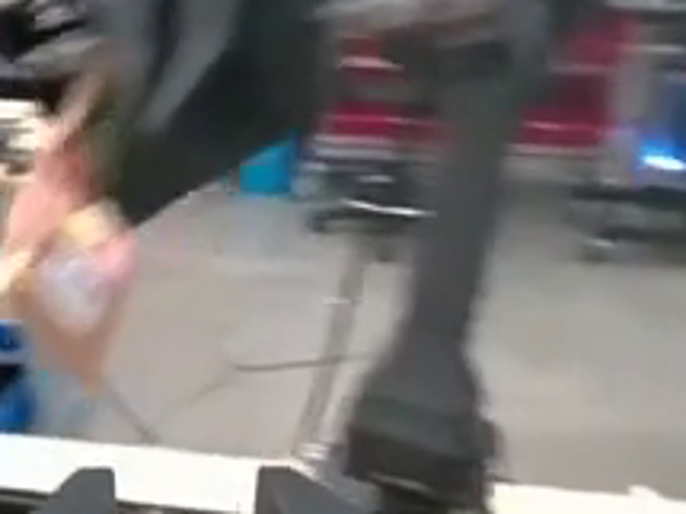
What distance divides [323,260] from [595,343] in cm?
105.0

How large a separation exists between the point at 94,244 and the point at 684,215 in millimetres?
4030

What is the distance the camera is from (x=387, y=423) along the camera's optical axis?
2.161ft

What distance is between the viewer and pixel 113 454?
0.86m

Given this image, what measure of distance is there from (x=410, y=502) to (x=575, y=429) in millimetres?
2201

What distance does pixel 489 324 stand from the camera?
3395 millimetres

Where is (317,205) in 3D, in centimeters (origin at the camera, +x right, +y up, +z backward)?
(-12.4, 20.6, -436.9)

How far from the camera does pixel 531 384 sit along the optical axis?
301.5 centimetres

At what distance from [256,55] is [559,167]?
4.17m

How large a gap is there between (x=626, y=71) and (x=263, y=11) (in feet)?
13.21

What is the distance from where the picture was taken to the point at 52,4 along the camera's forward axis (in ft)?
1.15

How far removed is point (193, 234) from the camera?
4.14m

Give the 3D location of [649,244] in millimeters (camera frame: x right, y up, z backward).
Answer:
(1092, 35, -4212)

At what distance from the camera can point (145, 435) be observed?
2.58 metres

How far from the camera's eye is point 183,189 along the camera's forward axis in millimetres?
304

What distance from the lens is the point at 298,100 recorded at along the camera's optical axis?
331 mm

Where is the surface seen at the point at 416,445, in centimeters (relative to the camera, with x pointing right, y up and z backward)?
(4.2, -11.6, -65.2)
